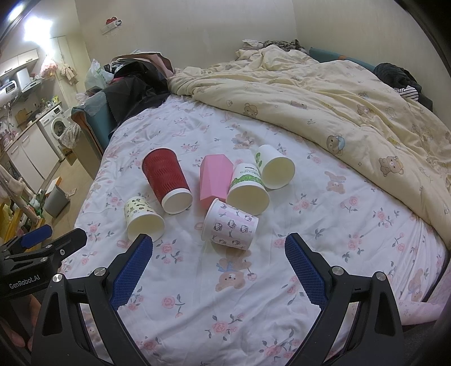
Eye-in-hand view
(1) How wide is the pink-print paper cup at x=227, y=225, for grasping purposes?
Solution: Roughly 2.9 in
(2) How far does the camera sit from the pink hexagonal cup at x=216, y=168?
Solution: Roughly 12.5 in
